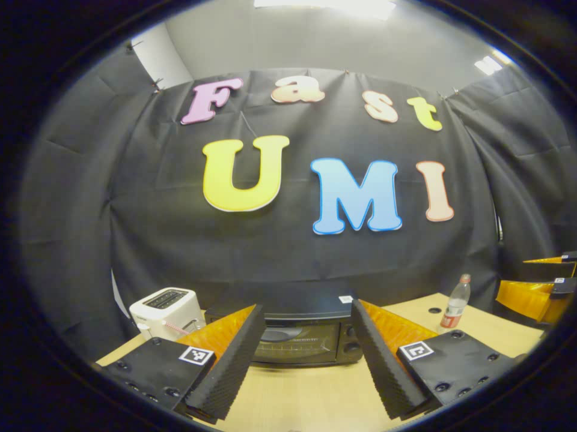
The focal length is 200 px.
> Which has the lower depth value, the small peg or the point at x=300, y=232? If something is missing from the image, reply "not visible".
not visible
> Give the depth of the black electric oven relative to the camera. If something is missing from the image, reply "not visible".
31.3 cm
